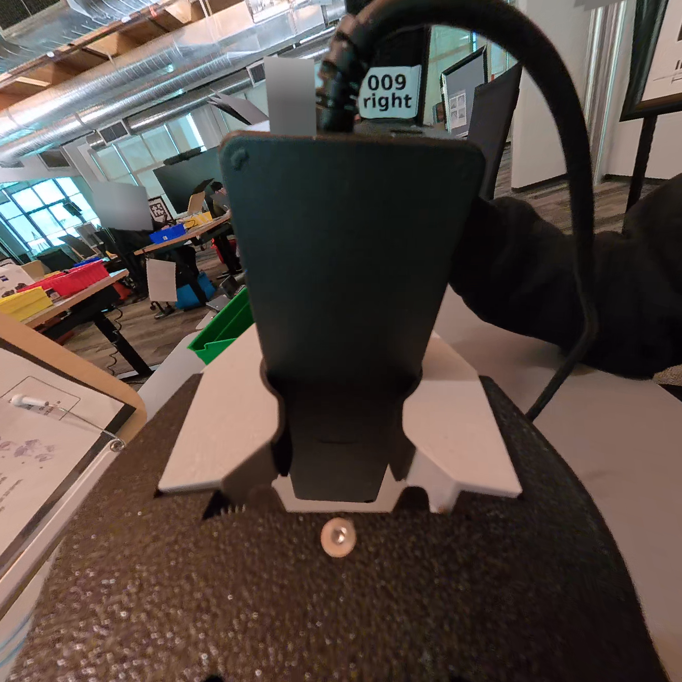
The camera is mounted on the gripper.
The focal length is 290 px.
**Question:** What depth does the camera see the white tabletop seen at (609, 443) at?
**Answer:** About 252 mm.

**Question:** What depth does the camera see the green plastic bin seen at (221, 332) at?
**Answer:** About 507 mm.

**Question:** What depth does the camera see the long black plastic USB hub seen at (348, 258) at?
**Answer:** About 63 mm.

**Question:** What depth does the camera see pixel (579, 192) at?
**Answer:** About 68 mm.

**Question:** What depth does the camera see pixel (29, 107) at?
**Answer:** About 4516 mm.

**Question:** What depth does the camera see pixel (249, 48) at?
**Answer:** About 4630 mm.

